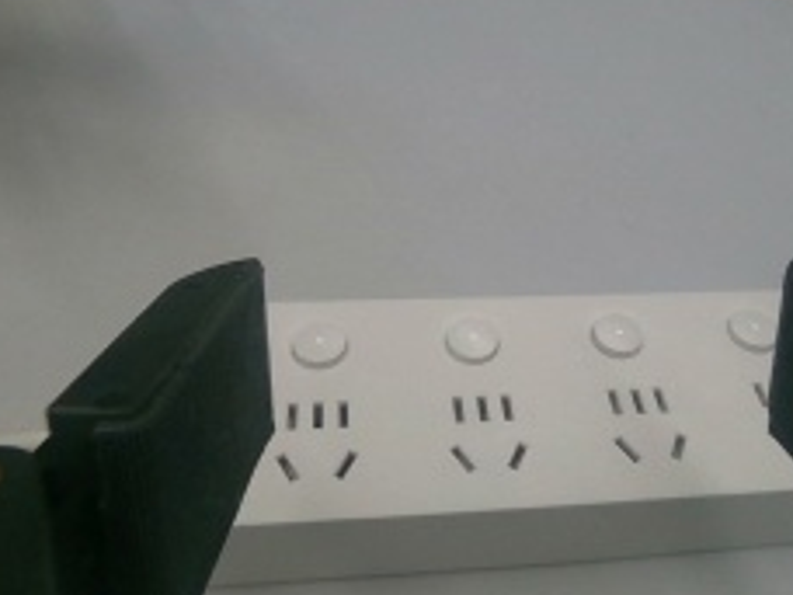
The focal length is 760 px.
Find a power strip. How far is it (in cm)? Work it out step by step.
Location: (516, 429)
Edges: (515, 302), (532, 562)
Apparent span = sqrt((532 - 515)^2 + (562 - 302)^2) = 261 px
True span ≈ 7.1 cm
Distance = focal length * true span / apparent span = 760 * 7.1 / 261 = 20.7 cm
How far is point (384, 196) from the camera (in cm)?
30.0
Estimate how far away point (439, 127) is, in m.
0.337
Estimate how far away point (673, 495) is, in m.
0.182
